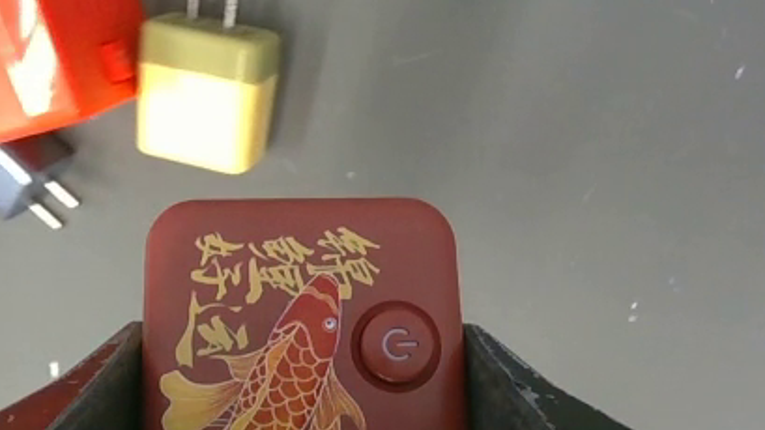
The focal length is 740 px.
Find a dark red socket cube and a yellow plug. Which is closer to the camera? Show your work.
Dark red socket cube: pixel (305, 367), depth ≈ 12.1 cm
Yellow plug: pixel (210, 71), depth ≈ 23.2 cm
Comparison: 12.1 < 23.2
Closer: dark red socket cube
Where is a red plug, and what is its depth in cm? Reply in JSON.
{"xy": [2, 21], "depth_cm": 20.6}
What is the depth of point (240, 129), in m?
0.24
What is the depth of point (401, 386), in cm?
12.1
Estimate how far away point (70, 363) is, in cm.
32.9
